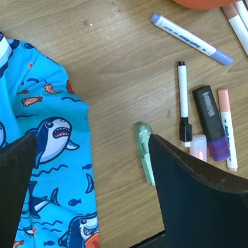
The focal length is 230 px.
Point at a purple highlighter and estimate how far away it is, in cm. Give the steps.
Pixel: (210, 122)
Edges: (200, 86), (222, 161)
Span in pixels = √((222 - 200)² + (161 - 86)²) = 78 px
Physical span ≈ 10.9 cm
Distance from the camera = focal length × physical span / span in pixels = 230 × 10.9 / 78 = 32.1 cm
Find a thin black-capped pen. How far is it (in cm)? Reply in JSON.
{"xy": [183, 103], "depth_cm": 29.5}
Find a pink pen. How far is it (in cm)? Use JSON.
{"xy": [227, 131], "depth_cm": 31.5}
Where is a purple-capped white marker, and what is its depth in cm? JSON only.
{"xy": [191, 39], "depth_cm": 27.8}
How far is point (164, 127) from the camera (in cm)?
30.4
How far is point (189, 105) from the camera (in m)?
0.306
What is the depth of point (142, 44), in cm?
27.8
